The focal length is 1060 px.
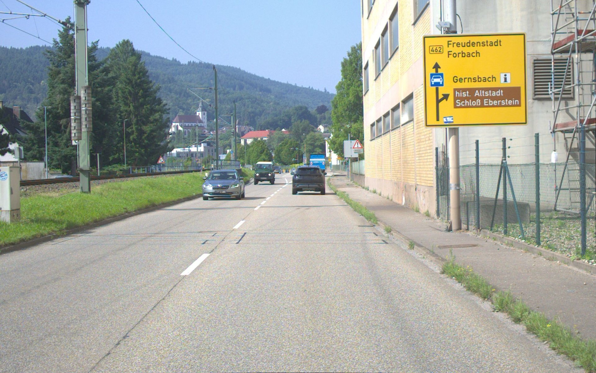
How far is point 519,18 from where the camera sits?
28.1 meters

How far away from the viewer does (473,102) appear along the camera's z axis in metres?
23.0

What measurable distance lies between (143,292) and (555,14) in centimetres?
1799

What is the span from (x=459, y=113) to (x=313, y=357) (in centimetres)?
1484

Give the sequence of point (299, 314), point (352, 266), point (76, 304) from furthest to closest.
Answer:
1. point (352, 266)
2. point (76, 304)
3. point (299, 314)

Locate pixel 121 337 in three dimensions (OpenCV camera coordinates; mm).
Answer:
(-1623, 1430, 9905)

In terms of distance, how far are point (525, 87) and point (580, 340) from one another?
1514 cm

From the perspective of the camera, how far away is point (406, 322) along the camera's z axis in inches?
429

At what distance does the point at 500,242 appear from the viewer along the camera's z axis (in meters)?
20.4

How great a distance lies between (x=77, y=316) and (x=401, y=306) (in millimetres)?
3645

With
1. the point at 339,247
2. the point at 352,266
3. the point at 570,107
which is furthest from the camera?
the point at 570,107

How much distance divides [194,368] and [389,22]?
42171 mm

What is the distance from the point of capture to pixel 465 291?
45.0ft

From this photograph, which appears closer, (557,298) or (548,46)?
(557,298)

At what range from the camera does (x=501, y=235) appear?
20721 mm

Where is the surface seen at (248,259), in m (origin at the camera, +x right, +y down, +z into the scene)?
(-0.81, 1.30, 18.13)

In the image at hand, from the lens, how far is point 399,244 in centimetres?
2172

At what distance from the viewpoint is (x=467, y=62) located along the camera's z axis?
2299 cm

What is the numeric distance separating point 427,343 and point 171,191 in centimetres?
3916

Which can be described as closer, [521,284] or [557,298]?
[557,298]

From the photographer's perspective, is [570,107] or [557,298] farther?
[570,107]

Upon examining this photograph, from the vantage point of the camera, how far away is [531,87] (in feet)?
75.3

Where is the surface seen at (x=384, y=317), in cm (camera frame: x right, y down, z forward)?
(95, 144, 1142)
